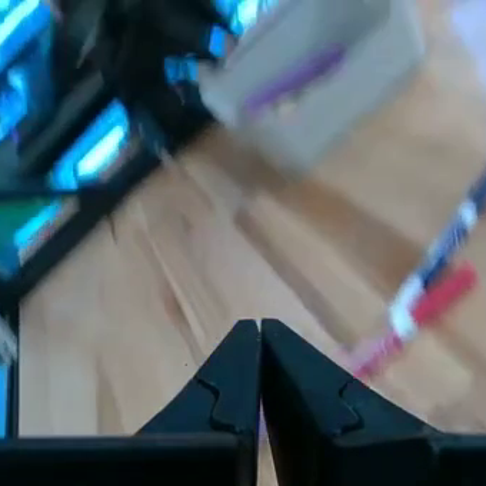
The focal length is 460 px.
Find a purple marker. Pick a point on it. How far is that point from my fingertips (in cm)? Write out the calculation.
Where the fingertips would meet: at (261, 336), depth ~ 10.9 cm
Purple marker: at (300, 76), depth ~ 50.6 cm
Forward = object depth - fingertip depth = 50.6 - 10.9 = 39.7 cm
Right of the fingertips ~ 8.2 cm
Down from the fingertips ~ -21.7 cm
Total distance = sqrt(forward**2 + right**2 + down**2) = sqrt(39.7**2 + 8.2**2 + (-21.7)**2) = 46.0 cm
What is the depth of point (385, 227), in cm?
34.3
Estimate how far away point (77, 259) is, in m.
0.650
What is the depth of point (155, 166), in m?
0.656
